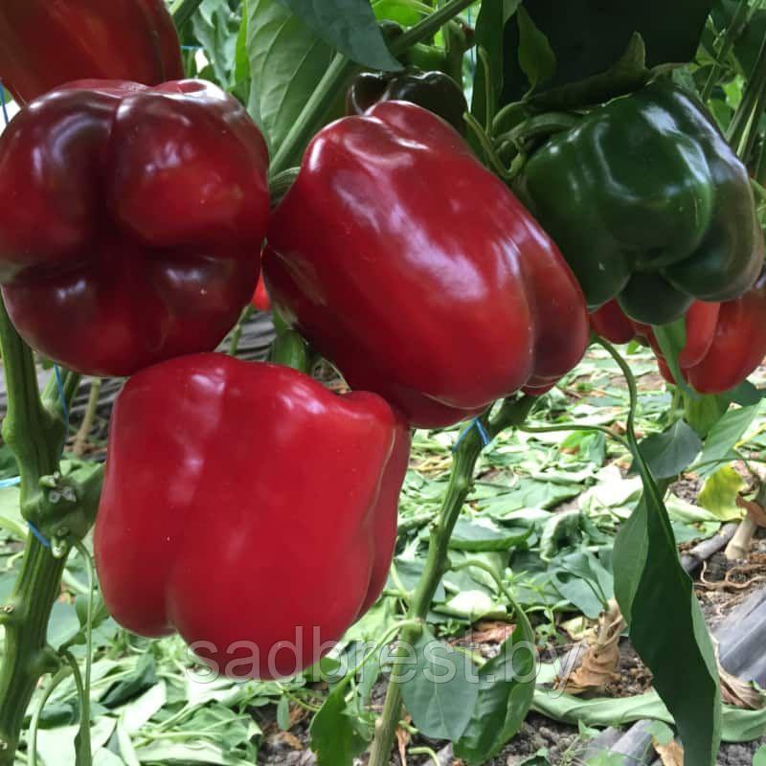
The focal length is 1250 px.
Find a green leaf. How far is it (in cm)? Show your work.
Position in the image: (439, 688)
Edges: (428, 630), (447, 738)
Size in the image = √((447 − 428)² + (738 − 630)²) = 110 px
True size ≈ 4.9 cm
Depth = focal length × true size ÷ size in the image = 1250 × 4.9 ÷ 110 = 55.7 cm
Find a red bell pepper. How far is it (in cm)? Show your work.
Position in the image: (421, 268)
Edges: (306, 156), (545, 389)
Size in the image = √((545 − 306)² + (389 − 156)²) = 334 px
True size ≈ 10.3 cm
Depth = focal length × true size ÷ size in the image = 1250 × 10.3 ÷ 334 = 38.5 cm
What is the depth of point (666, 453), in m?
0.58
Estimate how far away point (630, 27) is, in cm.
41.3
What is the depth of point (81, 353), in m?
0.37
